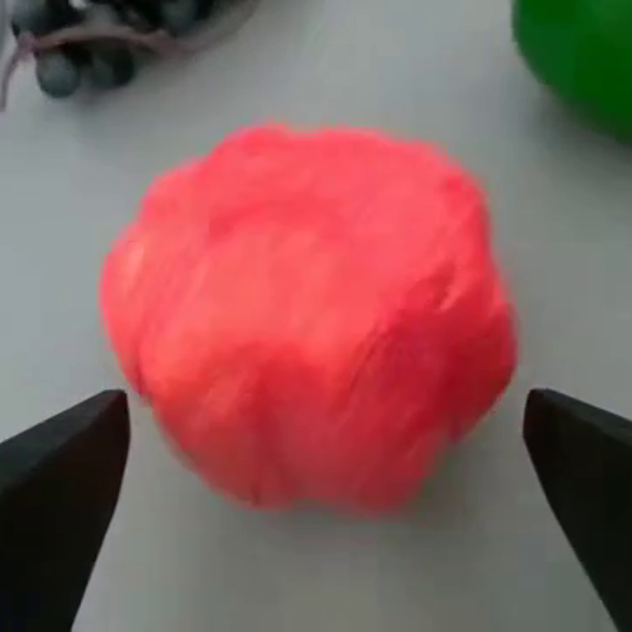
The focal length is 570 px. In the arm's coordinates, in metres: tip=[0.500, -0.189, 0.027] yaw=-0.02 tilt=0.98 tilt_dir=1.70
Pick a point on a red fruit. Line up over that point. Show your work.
Red fruit: at (309, 316)
Spot straight below the gripper: (322, 420)
Error right in the picture ≈ 0.004 m
Error up in the picture ≈ -0.001 m
Picture right, in the arm's axes = (cos(yaw), sin(yaw)) = (cos(-0.02), sin(-0.02)) = (1.000, -0.020)
Picture up, in the arm's axes = (-sin(yaw), cos(yaw)) = (0.020, 1.000)
Move = error right × picture right + error up × picture up = 0.004 × (1.000, -0.020) + (-0.001) × (0.020, 1.000) = (0.004, -0.001) m
Target = tip + move = (0.500, -0.189) + (0.004, -0.001) = (0.504, -0.190) m
Length of the move = √(0.004² + (-0.001)²) = 0.004 m
Lined up before the move (within 0.02 m)? 0.004 < 0.02, so yes
